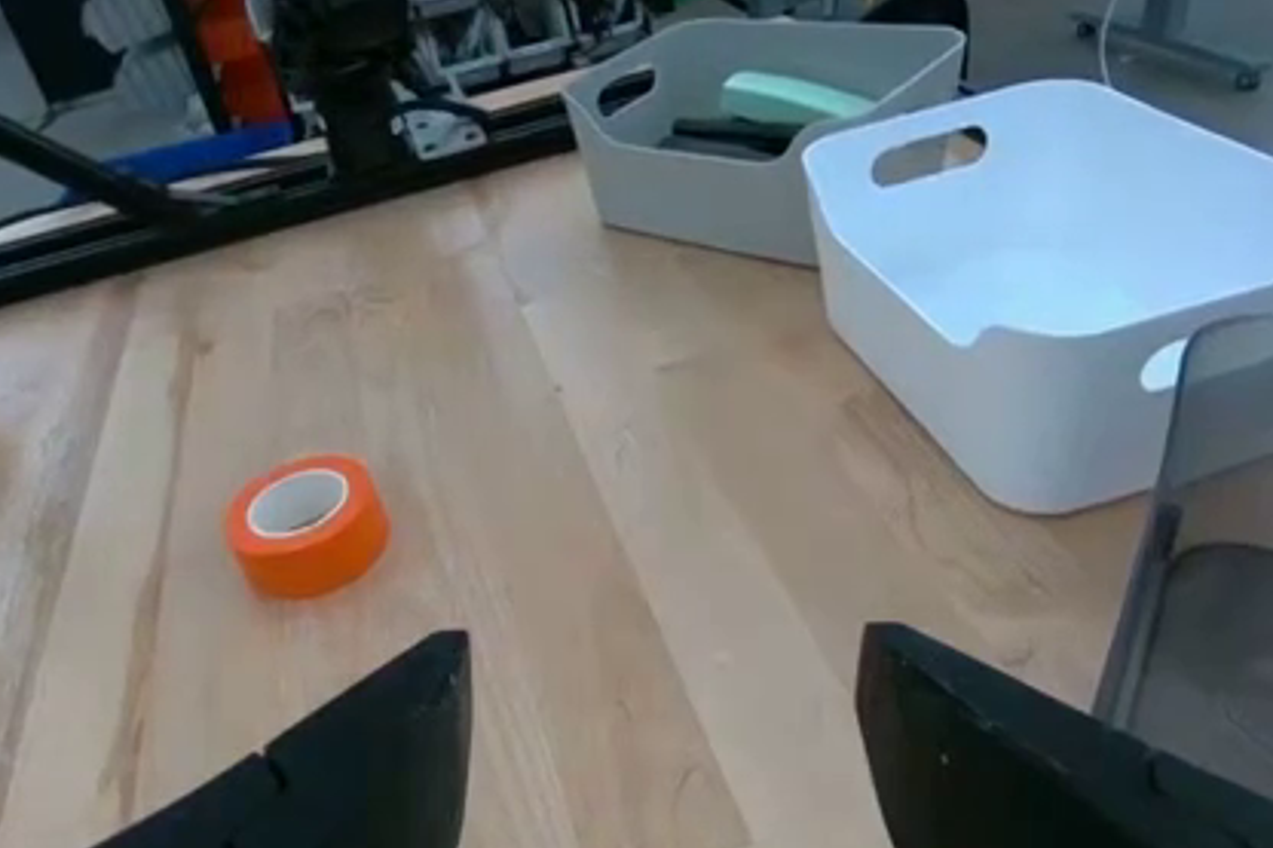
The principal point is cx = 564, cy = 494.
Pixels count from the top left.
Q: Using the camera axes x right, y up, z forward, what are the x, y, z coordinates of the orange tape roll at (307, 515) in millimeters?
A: (-106, -10, 407)
